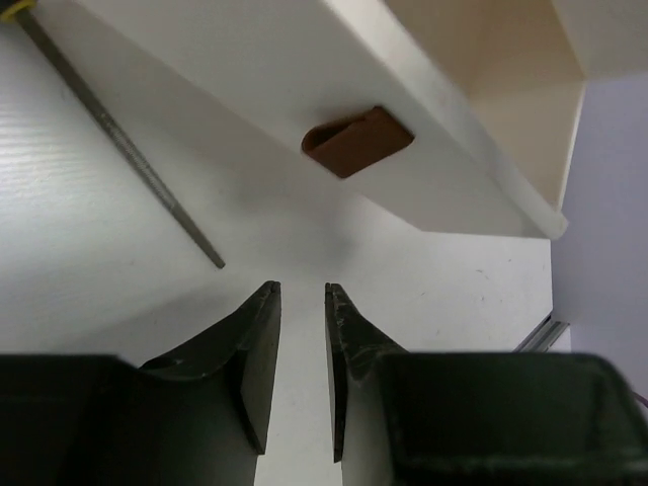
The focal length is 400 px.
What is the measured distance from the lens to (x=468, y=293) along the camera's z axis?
44.9cm

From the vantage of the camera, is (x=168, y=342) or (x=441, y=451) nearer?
(x=441, y=451)

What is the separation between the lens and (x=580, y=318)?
662mm

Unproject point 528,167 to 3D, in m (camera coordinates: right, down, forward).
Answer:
(0.114, -0.043, 0.212)

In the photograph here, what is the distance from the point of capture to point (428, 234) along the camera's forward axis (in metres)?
0.388

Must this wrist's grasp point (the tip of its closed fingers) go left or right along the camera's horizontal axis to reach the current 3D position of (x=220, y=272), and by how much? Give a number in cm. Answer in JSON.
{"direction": "left", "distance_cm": 5.3}

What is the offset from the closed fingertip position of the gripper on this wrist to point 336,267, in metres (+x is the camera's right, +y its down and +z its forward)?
(0.021, -0.001, 0.156)

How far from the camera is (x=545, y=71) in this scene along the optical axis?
212mm

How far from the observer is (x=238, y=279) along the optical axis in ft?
0.816

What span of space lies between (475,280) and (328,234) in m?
0.242

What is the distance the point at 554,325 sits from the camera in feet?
2.225

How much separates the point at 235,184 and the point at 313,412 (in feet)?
0.586

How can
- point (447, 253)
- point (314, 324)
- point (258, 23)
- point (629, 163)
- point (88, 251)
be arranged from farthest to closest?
point (629, 163) → point (447, 253) → point (314, 324) → point (88, 251) → point (258, 23)

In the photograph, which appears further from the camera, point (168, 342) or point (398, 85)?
point (168, 342)

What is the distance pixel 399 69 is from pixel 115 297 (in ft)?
0.567

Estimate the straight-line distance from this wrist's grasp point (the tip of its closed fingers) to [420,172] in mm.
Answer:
67

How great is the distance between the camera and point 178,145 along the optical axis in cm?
21.8

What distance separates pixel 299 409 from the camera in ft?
0.949

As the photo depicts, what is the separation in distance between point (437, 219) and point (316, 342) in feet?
0.457

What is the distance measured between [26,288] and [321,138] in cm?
14.7

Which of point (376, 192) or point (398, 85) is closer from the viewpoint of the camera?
point (398, 85)

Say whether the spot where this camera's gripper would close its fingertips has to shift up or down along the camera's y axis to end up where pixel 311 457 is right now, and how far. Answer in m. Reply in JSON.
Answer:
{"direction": "down", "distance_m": 0.143}

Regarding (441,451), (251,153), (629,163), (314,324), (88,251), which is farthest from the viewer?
(629,163)

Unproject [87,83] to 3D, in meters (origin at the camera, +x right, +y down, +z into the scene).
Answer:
(-0.109, -0.078, 0.187)

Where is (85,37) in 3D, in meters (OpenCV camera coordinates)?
(-0.109, -0.099, 0.185)

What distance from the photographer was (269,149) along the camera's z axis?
25.9cm

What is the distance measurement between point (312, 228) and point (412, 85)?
18.1 cm
